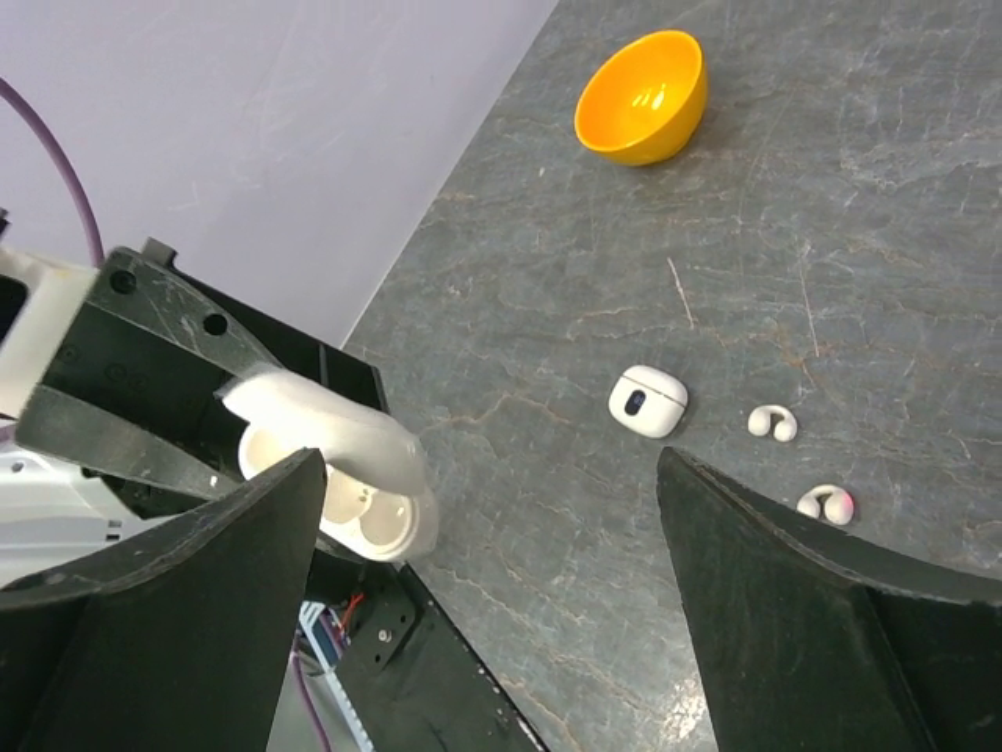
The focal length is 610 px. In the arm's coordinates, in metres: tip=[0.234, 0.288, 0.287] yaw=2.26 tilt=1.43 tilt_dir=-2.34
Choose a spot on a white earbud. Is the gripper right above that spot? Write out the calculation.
White earbud: at (839, 508)
Going straight down, the gripper lands at: (800, 609)
Error right in the image: about 0.036 m
Error up in the image: about 0.047 m
Image right, in the arm's axes = (cos(yaw), sin(yaw)) = (cos(2.26), sin(2.26)) = (-0.636, 0.772)
Image up, in the arm's axes = (-sin(yaw), cos(yaw)) = (-0.772, -0.636)
Move = error right * image right + error up * image up = 0.036 * (-0.636, 0.772) + 0.047 * (-0.772, -0.636) = (-0.059, -0.002) m
New position = tip + move = (0.234, 0.288) + (-0.059, -0.002) = (0.175, 0.286) m
Distance to move = sqrt((-0.059)^2 + (-0.002)^2) = 0.059 m
Lined up (within 0.02 m)? 0.059 >= 0.02, so no
